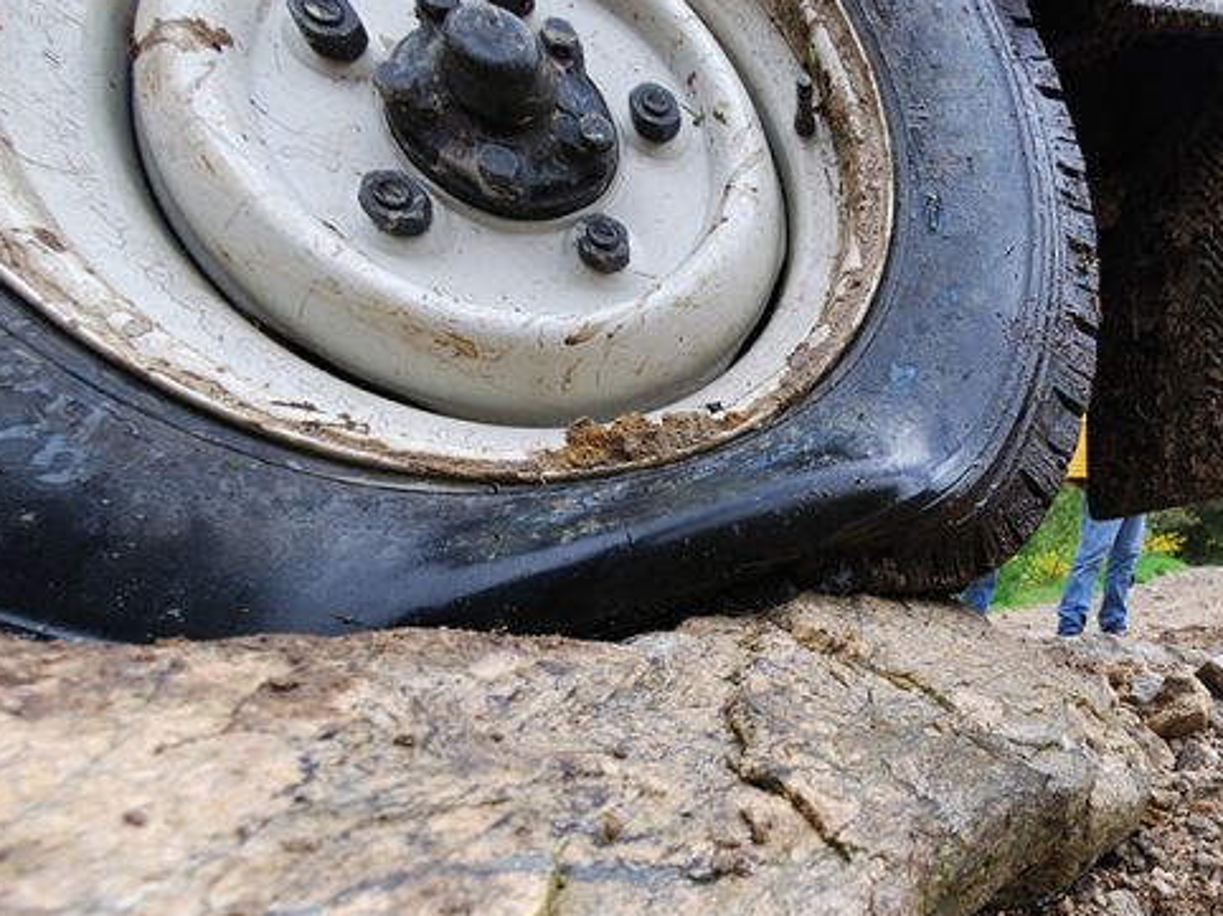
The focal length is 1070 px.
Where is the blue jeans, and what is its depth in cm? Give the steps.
Pixel: (1087, 564)
Endpoints: (1079, 633), (1120, 518)
Apparent size = sqrt((1120 - 1079)^2 + (633 - 518)^2) = 122 px
Actual size ≈ 55.3 cm
Distance = focal length * actual size / apparent size = 1070 * 55.3 / 122 = 485.0 cm
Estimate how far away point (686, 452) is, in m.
1.634
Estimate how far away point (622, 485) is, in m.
1.578
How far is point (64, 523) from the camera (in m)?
1.374
